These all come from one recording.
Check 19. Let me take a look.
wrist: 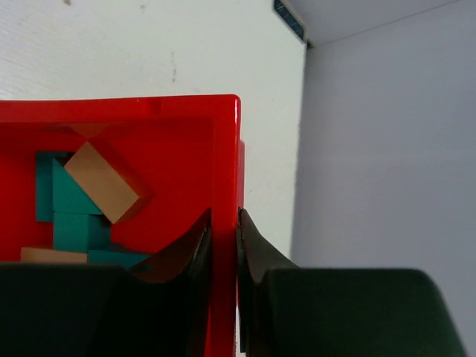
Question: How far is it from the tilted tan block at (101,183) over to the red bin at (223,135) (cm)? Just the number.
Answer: 9.9

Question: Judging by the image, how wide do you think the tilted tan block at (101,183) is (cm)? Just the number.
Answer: 2.3

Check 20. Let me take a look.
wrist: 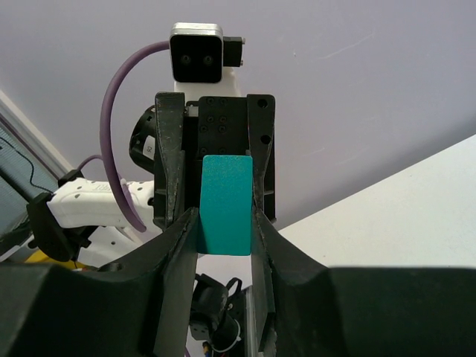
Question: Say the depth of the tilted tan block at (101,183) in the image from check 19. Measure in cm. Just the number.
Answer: 17.5

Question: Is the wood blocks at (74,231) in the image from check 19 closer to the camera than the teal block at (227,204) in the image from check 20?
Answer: no

